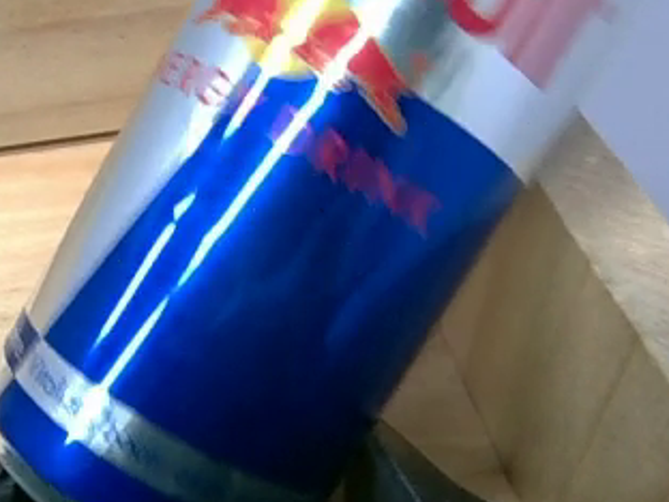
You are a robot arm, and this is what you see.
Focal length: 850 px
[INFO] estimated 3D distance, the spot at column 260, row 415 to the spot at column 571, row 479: 5.5 centimetres.
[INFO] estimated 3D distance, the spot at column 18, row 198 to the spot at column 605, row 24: 13.8 centimetres.
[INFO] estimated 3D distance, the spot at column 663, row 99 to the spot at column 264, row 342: 51.9 centimetres.
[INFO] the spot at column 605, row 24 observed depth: 11.0 centimetres.
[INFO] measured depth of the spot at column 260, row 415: 10.2 centimetres.
